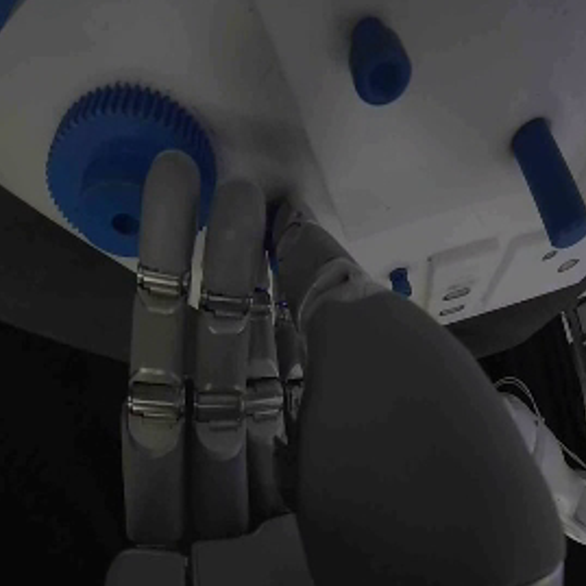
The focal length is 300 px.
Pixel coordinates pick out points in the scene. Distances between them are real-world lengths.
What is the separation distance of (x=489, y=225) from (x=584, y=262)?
0.567 ft

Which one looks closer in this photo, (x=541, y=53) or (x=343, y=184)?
(x=541, y=53)

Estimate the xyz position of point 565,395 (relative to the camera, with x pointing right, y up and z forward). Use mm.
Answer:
(1309, -371, 973)

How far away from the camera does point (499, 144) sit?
0.285 ft

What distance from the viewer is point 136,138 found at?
0.256 ft

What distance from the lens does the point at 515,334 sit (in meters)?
0.46

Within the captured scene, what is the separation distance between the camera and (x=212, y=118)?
0.09 m

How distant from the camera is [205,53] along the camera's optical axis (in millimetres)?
73

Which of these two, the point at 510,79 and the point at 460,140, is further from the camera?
the point at 460,140

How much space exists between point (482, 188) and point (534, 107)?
39mm

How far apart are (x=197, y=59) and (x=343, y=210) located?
6.9 centimetres

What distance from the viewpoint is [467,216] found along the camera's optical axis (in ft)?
0.49

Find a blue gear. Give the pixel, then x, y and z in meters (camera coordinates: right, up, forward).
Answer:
(120,160), at (-0.053, 0.033, 0.080)

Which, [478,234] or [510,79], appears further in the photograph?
[478,234]

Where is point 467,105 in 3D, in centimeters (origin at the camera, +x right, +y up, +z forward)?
(5.3, 5.0, 7.6)

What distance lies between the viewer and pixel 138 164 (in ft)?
0.27

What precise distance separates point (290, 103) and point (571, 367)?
66.72 inches

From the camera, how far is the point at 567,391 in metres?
0.98
